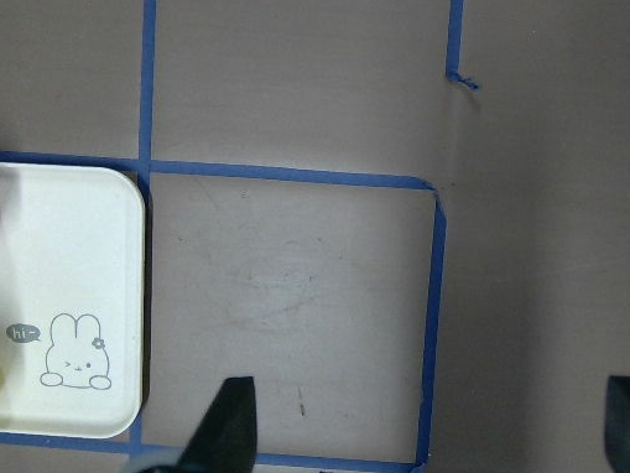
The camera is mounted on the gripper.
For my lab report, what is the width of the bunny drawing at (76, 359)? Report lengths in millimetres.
48 mm.

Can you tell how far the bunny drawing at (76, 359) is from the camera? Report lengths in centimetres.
47.6 cm.

